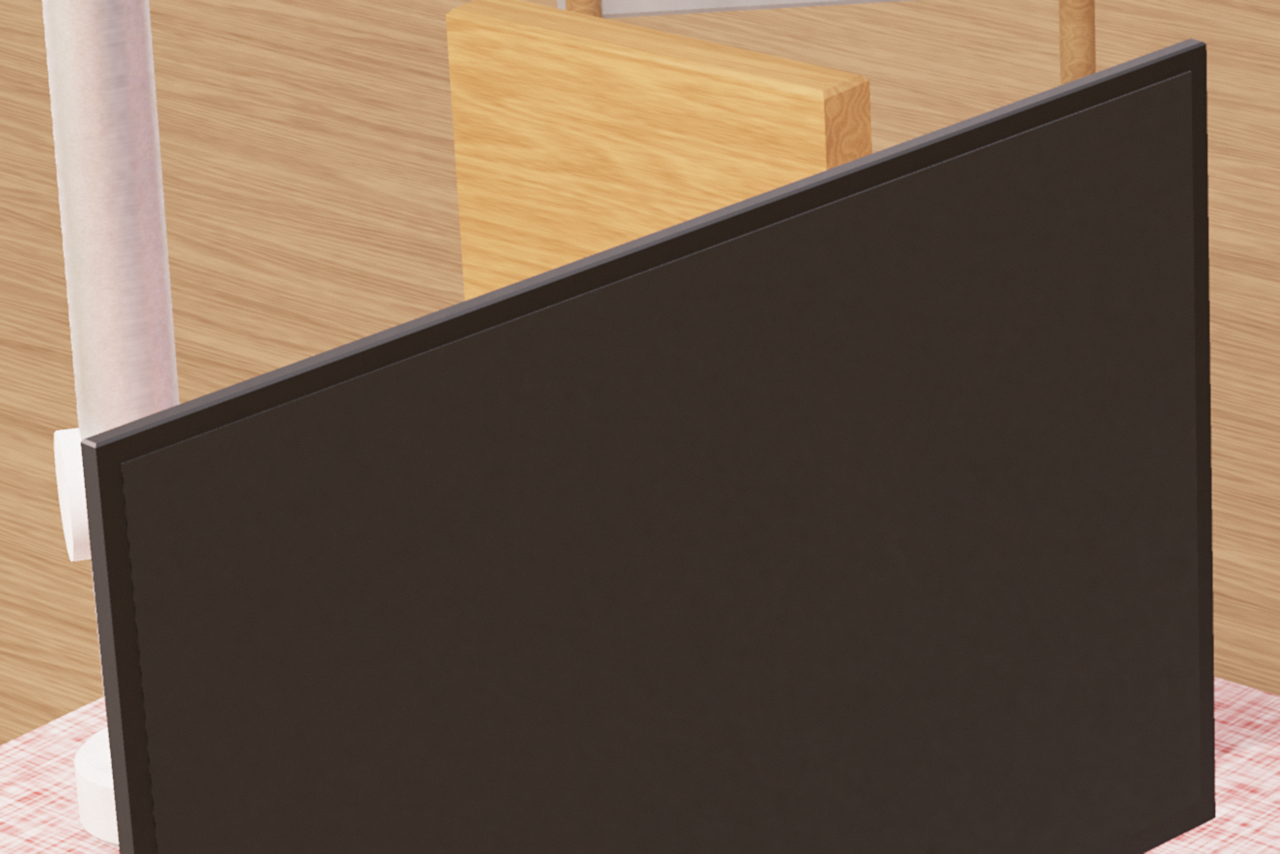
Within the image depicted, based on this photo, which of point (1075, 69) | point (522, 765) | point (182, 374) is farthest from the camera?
point (182, 374)

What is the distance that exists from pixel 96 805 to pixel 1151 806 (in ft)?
1.763

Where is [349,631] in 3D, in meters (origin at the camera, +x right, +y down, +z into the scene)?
(-0.094, 0.066, 1.760)

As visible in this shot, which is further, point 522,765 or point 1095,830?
point 1095,830

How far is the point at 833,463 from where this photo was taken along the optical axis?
190.0 centimetres

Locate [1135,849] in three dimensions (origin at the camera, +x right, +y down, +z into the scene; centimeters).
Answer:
(18.9, 16.1, 207.1)

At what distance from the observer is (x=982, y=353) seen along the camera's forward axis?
76.35 inches

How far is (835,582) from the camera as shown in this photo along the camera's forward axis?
6.285 feet

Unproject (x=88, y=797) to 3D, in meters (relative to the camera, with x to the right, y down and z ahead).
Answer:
(-0.243, 0.163, 2.389)

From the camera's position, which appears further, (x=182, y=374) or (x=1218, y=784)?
(x=182, y=374)

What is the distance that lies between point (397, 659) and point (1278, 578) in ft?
9.775

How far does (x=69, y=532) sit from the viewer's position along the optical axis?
2.345 metres

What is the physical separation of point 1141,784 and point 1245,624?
2562 mm

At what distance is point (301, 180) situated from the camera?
5.795m

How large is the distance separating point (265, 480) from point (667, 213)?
6.097 feet

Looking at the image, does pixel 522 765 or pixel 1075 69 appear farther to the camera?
pixel 1075 69

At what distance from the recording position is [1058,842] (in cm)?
203.7

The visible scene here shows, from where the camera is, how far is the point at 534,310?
1.783m

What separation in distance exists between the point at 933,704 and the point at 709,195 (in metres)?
1.588

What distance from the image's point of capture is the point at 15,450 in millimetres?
5115

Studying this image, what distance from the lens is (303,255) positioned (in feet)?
18.293

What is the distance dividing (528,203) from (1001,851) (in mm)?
1678

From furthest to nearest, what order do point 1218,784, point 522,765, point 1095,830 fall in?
point 1218,784 > point 1095,830 > point 522,765
